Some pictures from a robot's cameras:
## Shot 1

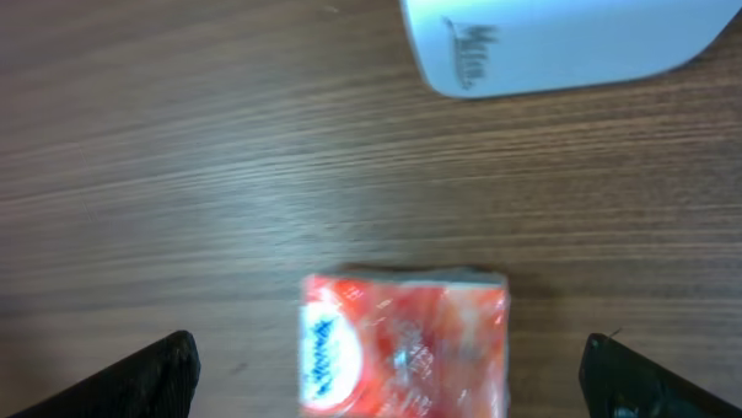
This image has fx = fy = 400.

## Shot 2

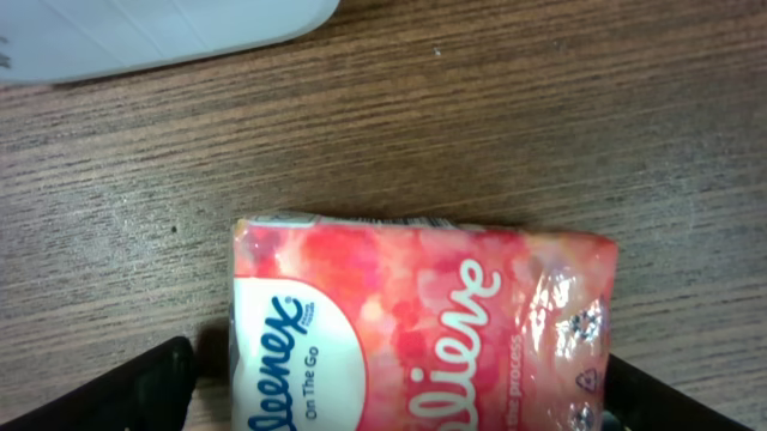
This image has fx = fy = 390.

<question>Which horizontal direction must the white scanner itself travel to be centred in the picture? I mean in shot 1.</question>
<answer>Left.</answer>
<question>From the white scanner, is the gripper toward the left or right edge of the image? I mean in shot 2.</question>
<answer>Right.</answer>
